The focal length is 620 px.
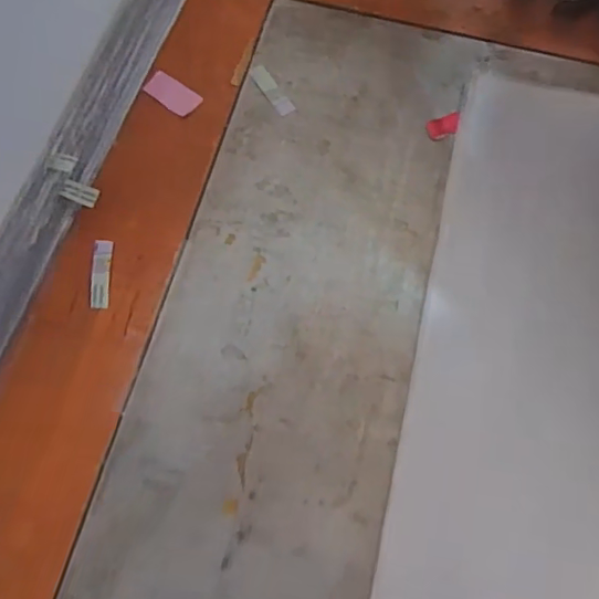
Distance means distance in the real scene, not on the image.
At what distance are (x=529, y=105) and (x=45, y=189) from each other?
0.263m

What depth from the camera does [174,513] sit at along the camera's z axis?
0.305m

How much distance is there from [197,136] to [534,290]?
8.13 inches

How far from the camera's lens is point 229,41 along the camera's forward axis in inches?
14.74

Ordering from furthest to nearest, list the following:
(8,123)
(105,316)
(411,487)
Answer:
(8,123)
(105,316)
(411,487)

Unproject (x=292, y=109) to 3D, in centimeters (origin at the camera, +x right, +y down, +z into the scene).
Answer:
(-0.4, -11.3, 35.9)

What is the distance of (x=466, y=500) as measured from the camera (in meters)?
0.298

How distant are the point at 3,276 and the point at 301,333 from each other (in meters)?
0.143

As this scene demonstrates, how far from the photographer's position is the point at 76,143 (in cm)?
32.7

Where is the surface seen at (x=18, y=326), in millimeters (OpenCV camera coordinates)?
(-137, 11, 326)

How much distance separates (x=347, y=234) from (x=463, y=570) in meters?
0.172

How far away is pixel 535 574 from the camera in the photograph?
28.8 cm

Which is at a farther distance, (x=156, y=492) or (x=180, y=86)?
(x=180, y=86)

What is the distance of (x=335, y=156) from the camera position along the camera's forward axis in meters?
0.347

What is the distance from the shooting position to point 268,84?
14.37 inches

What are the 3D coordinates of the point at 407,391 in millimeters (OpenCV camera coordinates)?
(55, 45, 310)

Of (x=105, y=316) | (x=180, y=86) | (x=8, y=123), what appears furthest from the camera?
(x=8, y=123)

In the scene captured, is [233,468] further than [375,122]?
No

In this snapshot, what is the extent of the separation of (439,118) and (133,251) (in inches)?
7.42

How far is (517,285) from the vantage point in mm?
317

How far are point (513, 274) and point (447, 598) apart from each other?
6.15 inches

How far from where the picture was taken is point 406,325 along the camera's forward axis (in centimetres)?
32.0
